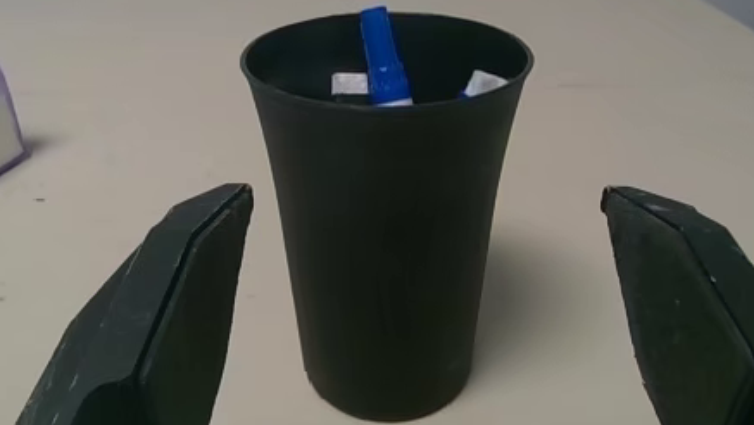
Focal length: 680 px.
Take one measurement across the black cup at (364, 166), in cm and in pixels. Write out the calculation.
Actual span ≈ 12.8 cm
Edge pixels: (319, 393), (396, 12)
Span in the image = √((396 − 319)² + (393 − 12)²) = 389 px
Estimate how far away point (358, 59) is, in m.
0.23
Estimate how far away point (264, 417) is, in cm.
21.8
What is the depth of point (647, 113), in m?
0.43
